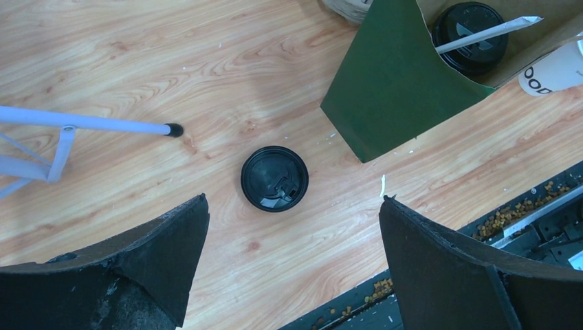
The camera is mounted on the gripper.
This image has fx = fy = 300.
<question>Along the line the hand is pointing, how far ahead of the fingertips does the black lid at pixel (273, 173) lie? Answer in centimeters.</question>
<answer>It's 17.5 cm.</answer>
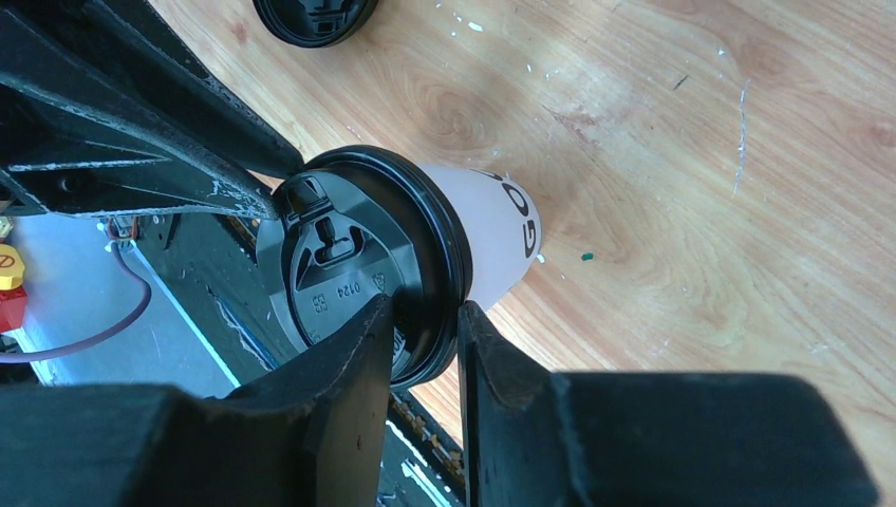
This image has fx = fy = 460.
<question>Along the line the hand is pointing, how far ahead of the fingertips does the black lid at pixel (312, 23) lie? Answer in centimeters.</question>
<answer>It's 20.4 cm.</answer>
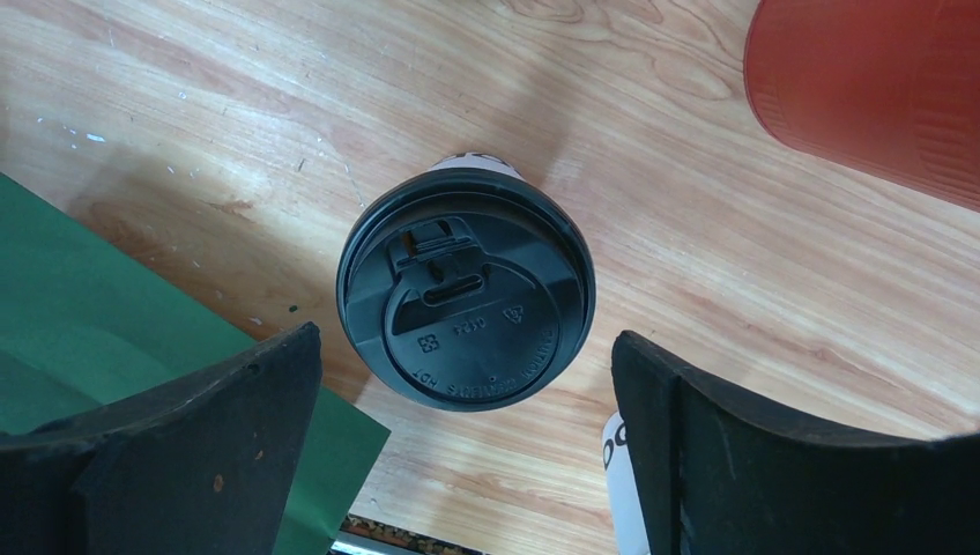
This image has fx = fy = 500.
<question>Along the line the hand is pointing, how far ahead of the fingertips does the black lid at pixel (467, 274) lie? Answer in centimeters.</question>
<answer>It's 1.4 cm.</answer>
